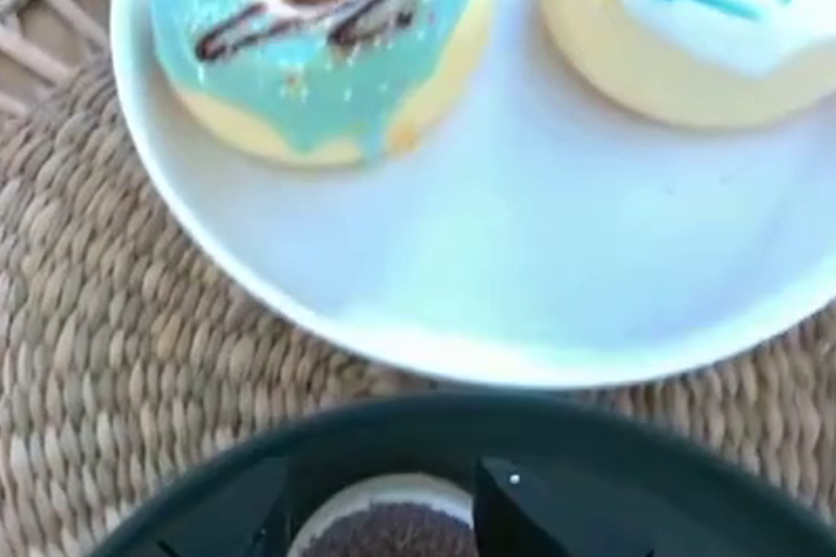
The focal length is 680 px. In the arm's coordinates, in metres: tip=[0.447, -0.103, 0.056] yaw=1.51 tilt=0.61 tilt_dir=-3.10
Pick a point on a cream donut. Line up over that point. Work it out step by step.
Cream donut: pixel (738, 45)
Going straight down, the gripper lands at: (383, 505)
Offset right in the picture ~ 0.075 m
Offset up in the picture ~ 0.091 m
Picture right, in the arm's axes = (cos(yaw), sin(yaw)) = (cos(1.51), sin(1.51)) = (0.061, 0.998)
Picture up, in the arm's axes = (-sin(yaw), cos(yaw)) = (-0.998, 0.061)
Move = offset right * picture right + offset up * picture up = 0.075 * (0.061, 0.998) + 0.091 * (-0.998, 0.061) = (-0.086, 0.080) m
Goal = tip + move = (0.447, -0.103) + (-0.086, 0.080) = (0.361, -0.023) m
Length of the move = sqrt((-0.086)**2 + 0.080**2) = 0.117 m
Already lined up (within 0.02 m)? 0.117 >= 0.02, so no
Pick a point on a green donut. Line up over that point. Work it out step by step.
Green donut: pixel (319, 59)
Going straight down, the gripper lands at: (383, 505)
Offset right in the picture ~ -0.013 m
Offset up in the picture ~ 0.090 m
Picture right, in the arm's axes = (cos(yaw), sin(yaw)) = (cos(1.51), sin(1.51)) = (0.061, 0.998)
Picture up, in the arm's axes = (-sin(yaw), cos(yaw)) = (-0.998, 0.061)
Move = offset right * picture right + offset up * picture up = -0.013 * (0.061, 0.998) + 0.090 * (-0.998, 0.061) = (-0.091, -0.007) m
Goal = tip + move = (0.447, -0.103) + (-0.091, -0.007) = (0.356, -0.110) m
Length of the move = sqrt((-0.091)**2 + (-0.007)**2) = 0.091 m
Already lined up (within 0.02 m)? 0.091 >= 0.02, so no
